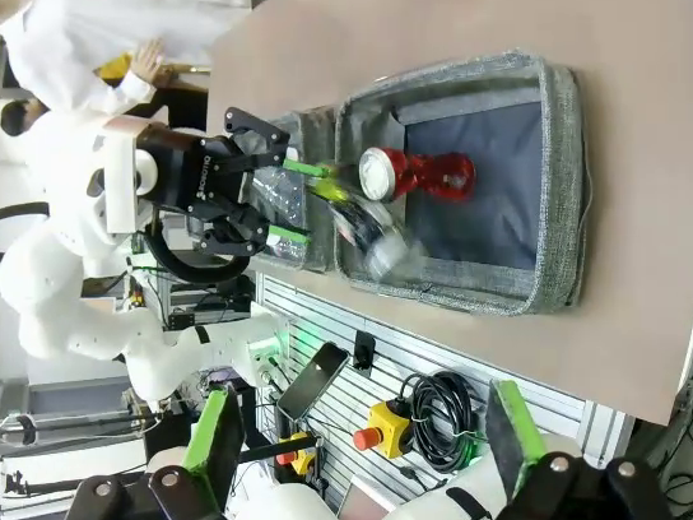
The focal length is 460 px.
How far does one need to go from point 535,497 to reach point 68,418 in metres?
5.958

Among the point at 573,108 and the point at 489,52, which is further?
the point at 489,52

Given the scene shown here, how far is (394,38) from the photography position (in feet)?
1.882

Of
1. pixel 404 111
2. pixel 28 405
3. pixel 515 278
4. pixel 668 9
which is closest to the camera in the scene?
pixel 668 9

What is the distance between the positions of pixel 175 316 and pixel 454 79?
238.2 centimetres

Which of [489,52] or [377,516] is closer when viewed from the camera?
[489,52]

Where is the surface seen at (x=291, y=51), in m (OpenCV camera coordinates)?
(-0.106, -0.396, 0.812)

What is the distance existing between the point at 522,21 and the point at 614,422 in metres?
0.472

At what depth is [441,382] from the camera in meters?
0.700

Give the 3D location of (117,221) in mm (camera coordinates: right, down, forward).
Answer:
(-185, -33, 342)

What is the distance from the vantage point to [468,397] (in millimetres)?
650

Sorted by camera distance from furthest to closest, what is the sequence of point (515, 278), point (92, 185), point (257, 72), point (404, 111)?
point (257, 72), point (404, 111), point (515, 278), point (92, 185)

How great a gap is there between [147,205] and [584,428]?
22.10 inches

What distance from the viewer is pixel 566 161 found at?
336 mm

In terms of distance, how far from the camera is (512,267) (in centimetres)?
43.3

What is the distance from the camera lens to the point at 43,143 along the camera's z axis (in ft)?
1.377

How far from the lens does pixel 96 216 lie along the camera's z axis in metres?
0.378

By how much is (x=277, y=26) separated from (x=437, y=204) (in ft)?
1.949

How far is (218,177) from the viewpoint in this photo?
15.99 inches

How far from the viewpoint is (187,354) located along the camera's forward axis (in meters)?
1.074

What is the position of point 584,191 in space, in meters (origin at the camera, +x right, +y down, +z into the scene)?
(0.208, -0.061, 0.366)

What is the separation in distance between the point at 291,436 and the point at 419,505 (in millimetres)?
657

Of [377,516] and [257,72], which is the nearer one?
[377,516]
